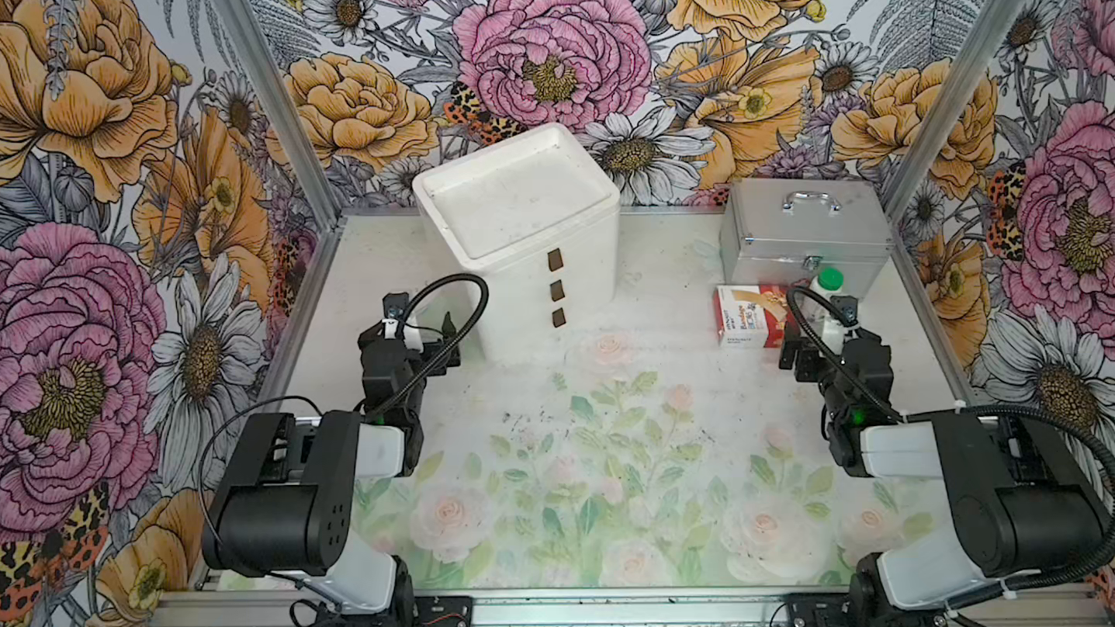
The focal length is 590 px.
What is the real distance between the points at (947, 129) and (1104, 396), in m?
0.530
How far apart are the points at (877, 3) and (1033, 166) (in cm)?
34.6
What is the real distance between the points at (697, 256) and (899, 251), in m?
0.443
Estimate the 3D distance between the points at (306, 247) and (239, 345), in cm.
29.4
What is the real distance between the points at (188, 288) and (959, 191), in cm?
126.8
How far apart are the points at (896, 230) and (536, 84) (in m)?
0.826
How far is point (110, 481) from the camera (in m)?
0.697
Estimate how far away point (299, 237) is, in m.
1.170
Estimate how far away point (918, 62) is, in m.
1.026
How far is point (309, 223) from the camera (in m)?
1.216
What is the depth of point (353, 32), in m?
0.977
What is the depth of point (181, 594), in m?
0.829
